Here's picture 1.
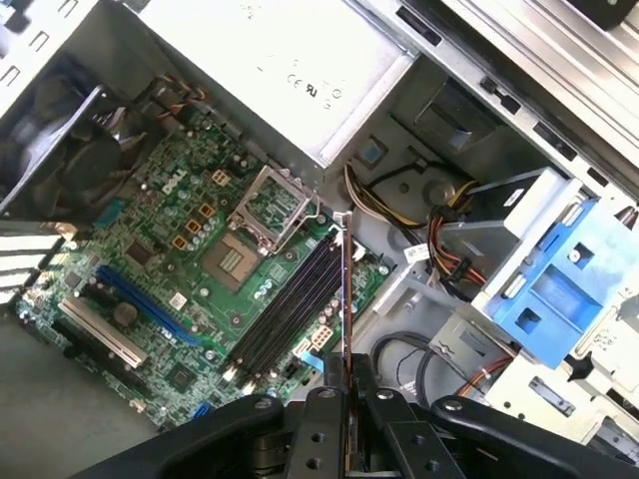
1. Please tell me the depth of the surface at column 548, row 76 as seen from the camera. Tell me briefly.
36.3 centimeters from the camera.
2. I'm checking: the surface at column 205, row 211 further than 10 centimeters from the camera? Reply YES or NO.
YES
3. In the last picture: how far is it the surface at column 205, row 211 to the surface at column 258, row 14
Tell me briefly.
The distance is about 17.9 centimeters.
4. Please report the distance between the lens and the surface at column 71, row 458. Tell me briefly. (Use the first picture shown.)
Maybe 27.1 centimeters.
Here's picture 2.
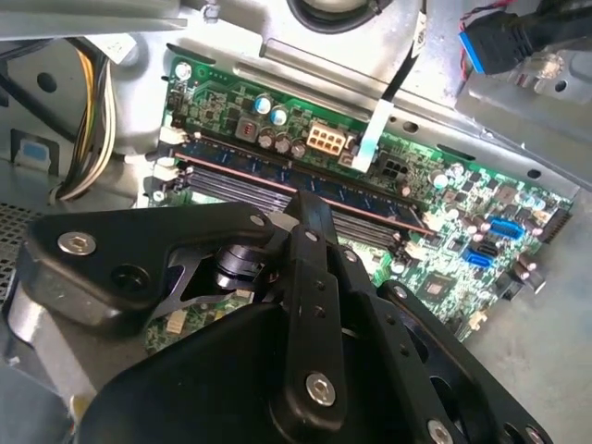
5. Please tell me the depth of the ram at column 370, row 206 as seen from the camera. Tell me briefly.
The ram at column 370, row 206 sits about 19.1 centimeters away.
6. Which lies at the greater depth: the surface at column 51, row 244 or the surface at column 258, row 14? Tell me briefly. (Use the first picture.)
The surface at column 51, row 244 is farther.
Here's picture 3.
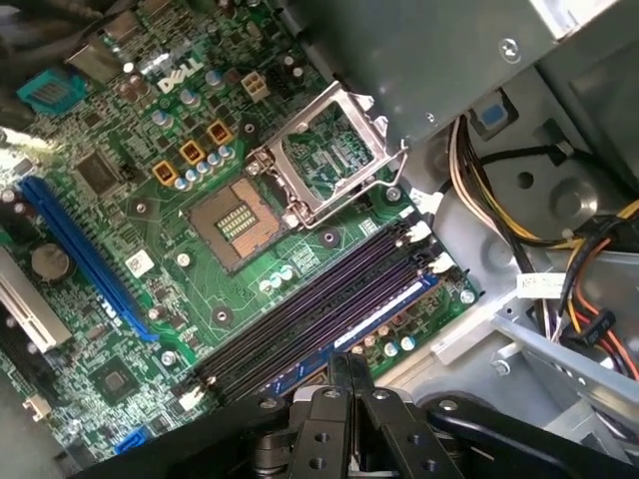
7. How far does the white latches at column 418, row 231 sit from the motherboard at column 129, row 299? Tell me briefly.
It's about 15.9 centimeters.
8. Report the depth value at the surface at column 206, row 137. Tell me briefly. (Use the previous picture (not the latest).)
19.4 centimeters.
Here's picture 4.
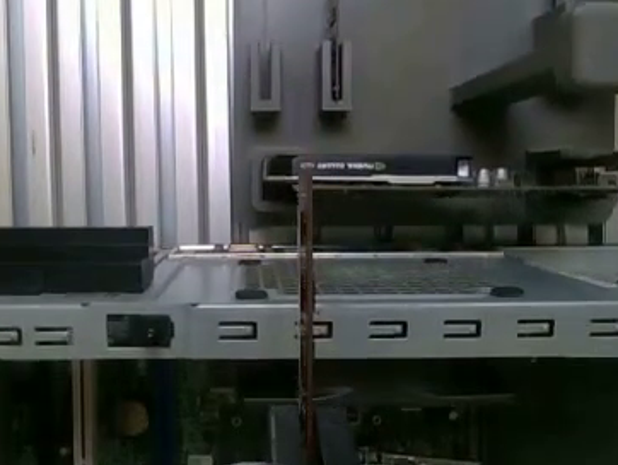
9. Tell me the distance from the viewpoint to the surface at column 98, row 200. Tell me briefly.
It's about 35.6 centimeters away.
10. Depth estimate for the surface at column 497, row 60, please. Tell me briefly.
It's 36.5 centimeters away.
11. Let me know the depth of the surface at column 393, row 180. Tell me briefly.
Approximately 29.1 centimeters.
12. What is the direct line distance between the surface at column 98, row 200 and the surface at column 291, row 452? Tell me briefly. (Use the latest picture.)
~25.4 centimeters
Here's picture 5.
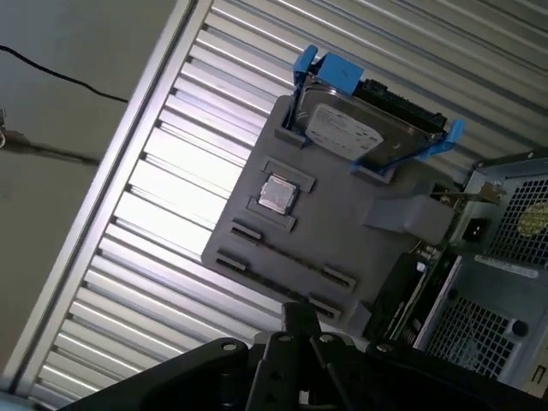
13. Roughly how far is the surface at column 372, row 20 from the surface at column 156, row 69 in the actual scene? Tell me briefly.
Roughly 24.7 centimeters.
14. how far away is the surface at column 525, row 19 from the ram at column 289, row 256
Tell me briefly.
Just about 37.6 centimeters.
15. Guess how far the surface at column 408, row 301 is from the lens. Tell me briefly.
Its depth is about 29.9 centimeters.
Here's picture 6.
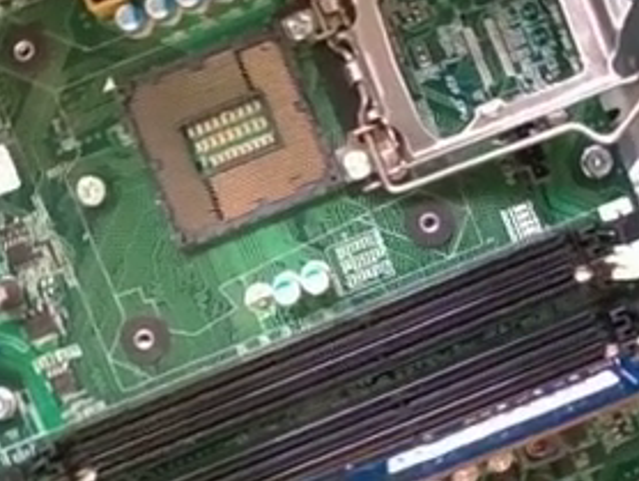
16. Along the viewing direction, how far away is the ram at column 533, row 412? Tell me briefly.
About 19.3 centimeters from the camera.
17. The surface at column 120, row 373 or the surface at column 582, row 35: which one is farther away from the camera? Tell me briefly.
I think the surface at column 120, row 373.
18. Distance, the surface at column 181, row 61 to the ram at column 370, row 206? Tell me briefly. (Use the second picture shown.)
roughly 12.0 centimeters
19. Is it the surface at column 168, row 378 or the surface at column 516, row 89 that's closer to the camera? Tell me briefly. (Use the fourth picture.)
The surface at column 516, row 89 is in front.
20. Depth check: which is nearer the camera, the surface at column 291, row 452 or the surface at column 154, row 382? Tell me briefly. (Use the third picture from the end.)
The surface at column 291, row 452 is closer.
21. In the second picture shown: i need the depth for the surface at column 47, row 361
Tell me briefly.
It's 6.6 centimeters away.
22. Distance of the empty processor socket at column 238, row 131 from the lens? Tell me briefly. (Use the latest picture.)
The camera is 21.9 centimeters from the empty processor socket at column 238, row 131.
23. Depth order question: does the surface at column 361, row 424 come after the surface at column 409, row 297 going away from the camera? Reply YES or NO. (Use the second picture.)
NO
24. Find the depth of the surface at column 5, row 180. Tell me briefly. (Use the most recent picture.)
Somewhere near 22.1 centimeters.
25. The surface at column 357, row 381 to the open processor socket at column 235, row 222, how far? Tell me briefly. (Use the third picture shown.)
Roughly 12.1 centimeters.
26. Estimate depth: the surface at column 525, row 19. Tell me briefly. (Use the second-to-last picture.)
Estimated at 37.8 centimeters.
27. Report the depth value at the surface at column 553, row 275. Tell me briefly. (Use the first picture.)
20.6 centimeters.
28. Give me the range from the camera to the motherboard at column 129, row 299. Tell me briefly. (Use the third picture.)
21.4 centimeters or so.
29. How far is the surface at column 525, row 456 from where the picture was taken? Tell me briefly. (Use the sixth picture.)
Estimated at 21.5 centimeters.
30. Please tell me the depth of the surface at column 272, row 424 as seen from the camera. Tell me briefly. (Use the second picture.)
Roughly 6.1 centimeters from the viewpoint.
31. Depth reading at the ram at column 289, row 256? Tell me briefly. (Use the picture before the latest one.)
It's about 36.6 centimeters away.
